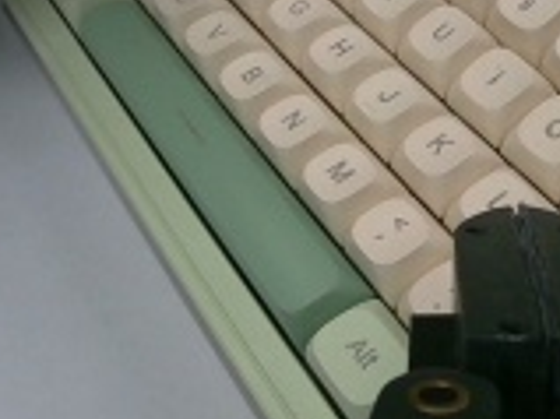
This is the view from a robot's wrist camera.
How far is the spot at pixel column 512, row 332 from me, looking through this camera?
The camera's distance to the spot at pixel column 512, row 332 comes out to 2.9 in.
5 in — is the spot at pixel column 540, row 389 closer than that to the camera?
Yes
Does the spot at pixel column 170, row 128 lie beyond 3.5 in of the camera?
Yes
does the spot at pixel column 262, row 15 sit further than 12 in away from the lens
No
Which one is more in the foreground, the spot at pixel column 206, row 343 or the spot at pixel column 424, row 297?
Out of the spot at pixel column 206, row 343 and the spot at pixel column 424, row 297, closest to the camera is the spot at pixel column 424, row 297.
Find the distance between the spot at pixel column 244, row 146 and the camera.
Along the camera's viewing axis, the spot at pixel column 244, row 146 is 6.8 in out.
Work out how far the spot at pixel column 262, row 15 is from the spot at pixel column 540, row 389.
Straight-line distance, the spot at pixel column 262, row 15 to the spot at pixel column 540, row 389: 5.7 in.
